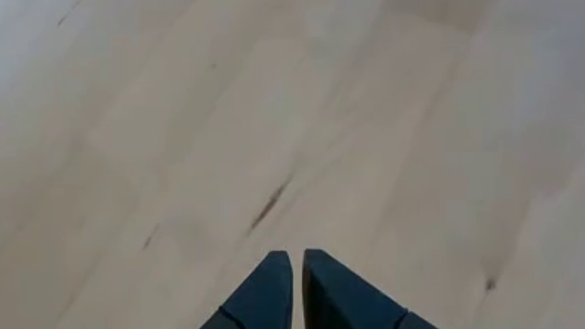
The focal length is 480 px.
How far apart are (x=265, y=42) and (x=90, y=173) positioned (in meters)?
0.109

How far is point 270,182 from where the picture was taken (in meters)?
0.208

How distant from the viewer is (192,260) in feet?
0.629

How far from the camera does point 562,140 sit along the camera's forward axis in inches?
8.37

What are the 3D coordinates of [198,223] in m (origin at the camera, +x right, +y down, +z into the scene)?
(-0.040, 0.025, 0.200)

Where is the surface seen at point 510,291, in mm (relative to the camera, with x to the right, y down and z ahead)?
(79, 47, 182)

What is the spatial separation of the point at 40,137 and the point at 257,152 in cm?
10.9

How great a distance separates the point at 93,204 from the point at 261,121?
0.280ft

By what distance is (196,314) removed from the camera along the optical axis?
0.181 meters

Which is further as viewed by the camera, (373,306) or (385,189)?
(385,189)

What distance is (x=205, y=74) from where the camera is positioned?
0.239 meters

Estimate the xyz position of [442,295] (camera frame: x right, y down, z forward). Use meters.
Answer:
(0.055, 0.049, 0.182)

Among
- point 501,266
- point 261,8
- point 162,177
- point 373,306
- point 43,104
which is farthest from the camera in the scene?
point 261,8

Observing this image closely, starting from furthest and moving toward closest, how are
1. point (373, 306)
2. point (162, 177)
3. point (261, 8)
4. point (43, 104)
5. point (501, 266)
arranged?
point (261, 8), point (43, 104), point (162, 177), point (501, 266), point (373, 306)

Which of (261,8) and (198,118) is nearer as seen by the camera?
(198,118)

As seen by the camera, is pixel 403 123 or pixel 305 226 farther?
pixel 403 123

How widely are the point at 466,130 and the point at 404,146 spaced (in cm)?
2.8

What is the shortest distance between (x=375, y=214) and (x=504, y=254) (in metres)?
0.050

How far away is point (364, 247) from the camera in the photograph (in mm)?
192

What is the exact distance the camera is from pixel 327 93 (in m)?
0.230

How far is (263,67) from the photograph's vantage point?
9.42 inches

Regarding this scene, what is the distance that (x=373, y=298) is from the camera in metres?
0.077

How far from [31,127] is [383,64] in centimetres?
17.7
